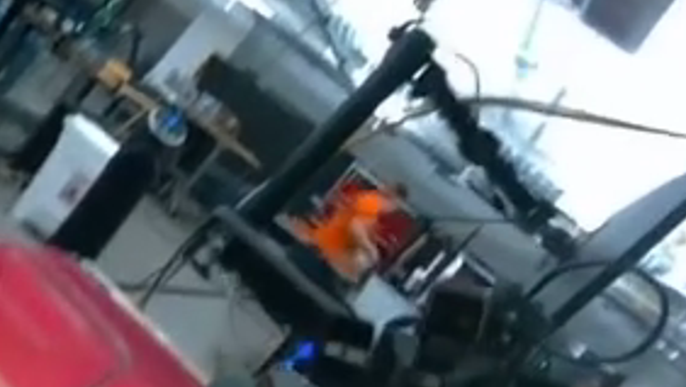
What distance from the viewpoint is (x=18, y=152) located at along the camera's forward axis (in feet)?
13.993

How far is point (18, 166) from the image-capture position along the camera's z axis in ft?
13.858

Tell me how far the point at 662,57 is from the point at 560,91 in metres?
0.598

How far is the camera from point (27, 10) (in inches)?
167.36

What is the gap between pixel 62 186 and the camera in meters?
3.639

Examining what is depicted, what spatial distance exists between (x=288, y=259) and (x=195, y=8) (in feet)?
12.435

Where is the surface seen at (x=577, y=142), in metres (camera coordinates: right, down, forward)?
(1.077, -0.230, 4.051)

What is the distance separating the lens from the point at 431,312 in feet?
2.073

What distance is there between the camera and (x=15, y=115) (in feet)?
15.030

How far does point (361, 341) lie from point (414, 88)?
2.272 ft

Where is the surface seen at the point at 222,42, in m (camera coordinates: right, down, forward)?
(-0.728, -0.889, 4.699)

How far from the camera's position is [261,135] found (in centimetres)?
474.1

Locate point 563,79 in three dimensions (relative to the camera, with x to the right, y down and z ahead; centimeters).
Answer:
(114.4, -60.2, 461.7)

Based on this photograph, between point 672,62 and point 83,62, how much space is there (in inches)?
123.08

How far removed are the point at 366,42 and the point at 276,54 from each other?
0.532 meters

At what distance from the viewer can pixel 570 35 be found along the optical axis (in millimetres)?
4409

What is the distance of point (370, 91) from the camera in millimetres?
1224
